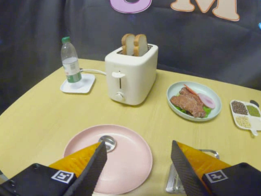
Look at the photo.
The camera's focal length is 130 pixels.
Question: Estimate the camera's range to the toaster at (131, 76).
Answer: Seen from the camera, the toaster at (131, 76) lies at a depth of 355mm.

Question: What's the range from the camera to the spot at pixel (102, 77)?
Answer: The image puts the spot at pixel (102, 77) at a depth of 580mm.

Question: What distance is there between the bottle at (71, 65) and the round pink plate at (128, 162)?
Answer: The vector from the bottle at (71, 65) to the round pink plate at (128, 162) has a length of 405mm.

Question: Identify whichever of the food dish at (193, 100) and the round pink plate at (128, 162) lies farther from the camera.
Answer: Depth comparison of the food dish at (193, 100) and the round pink plate at (128, 162): the farther is the food dish.

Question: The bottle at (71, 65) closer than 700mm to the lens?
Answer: yes

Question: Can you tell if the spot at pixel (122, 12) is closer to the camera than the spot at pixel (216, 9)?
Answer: no

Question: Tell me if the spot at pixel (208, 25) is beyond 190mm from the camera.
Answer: yes

